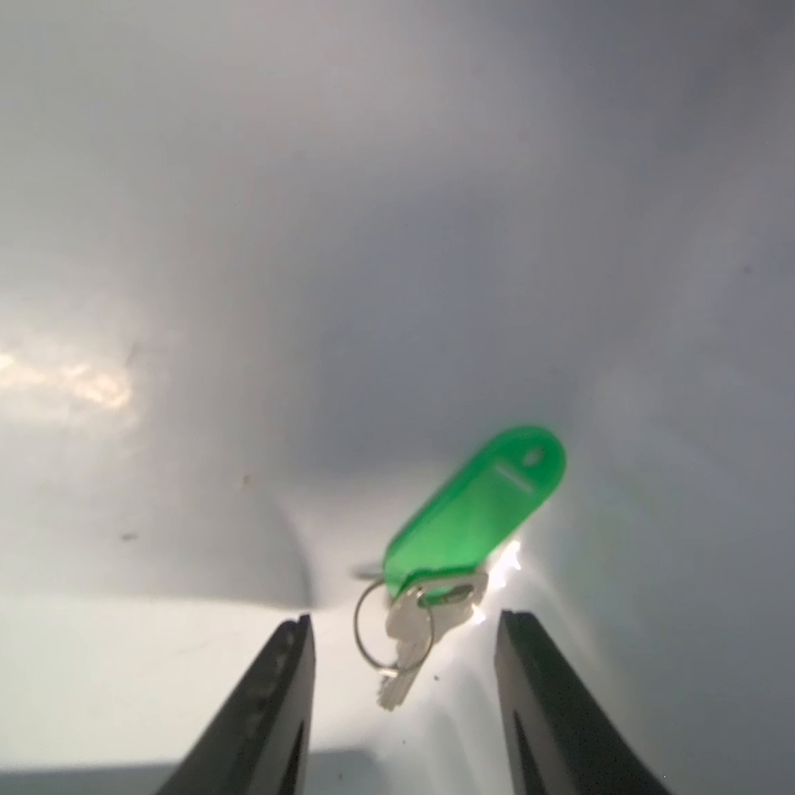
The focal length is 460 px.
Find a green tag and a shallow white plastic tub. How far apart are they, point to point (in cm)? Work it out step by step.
Green tag: at (509, 478), depth ≈ 9.9 cm
Shallow white plastic tub: at (166, 267), depth ≈ 6.0 cm
Gap in the image plane ≈ 6.3 cm
Depth gap = 9.9 - 6.0 = 3.9 cm
Total distance = √(gap in the image plane² + depth gap²) = √(6.3² + 3.9²) = 7.4 cm
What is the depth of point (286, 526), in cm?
8.9
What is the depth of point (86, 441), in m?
0.069
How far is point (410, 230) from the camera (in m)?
0.067
